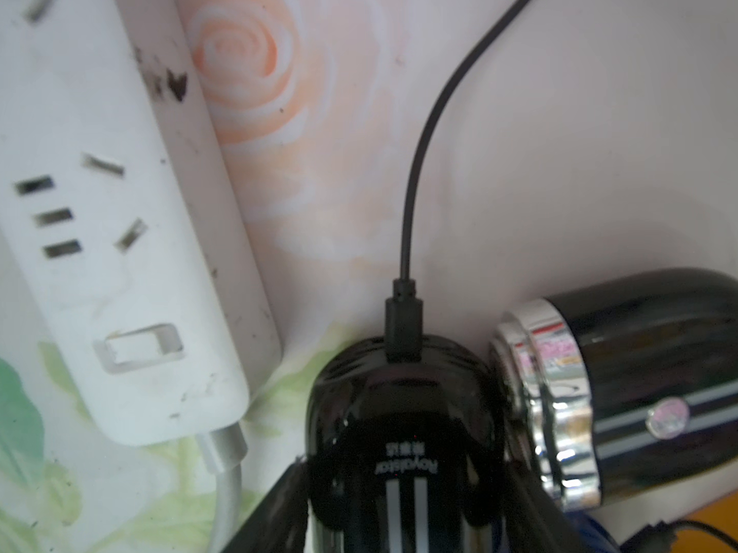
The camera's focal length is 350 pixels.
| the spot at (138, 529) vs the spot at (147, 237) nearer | the spot at (147, 237) |
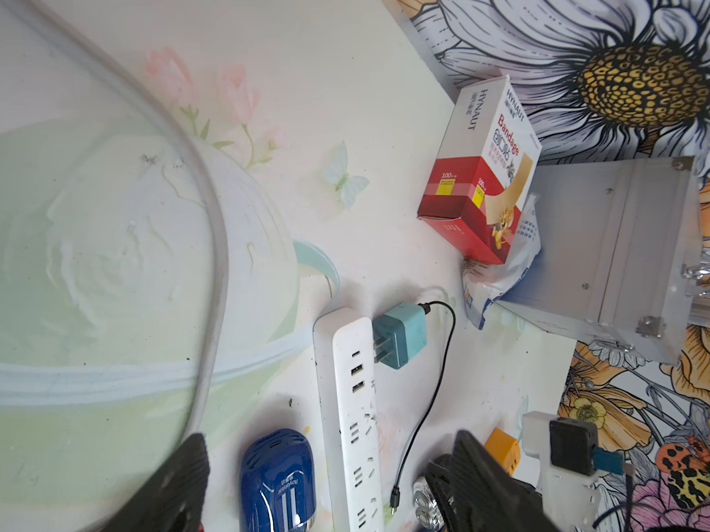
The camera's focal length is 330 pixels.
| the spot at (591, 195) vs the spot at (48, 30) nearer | the spot at (48, 30) |
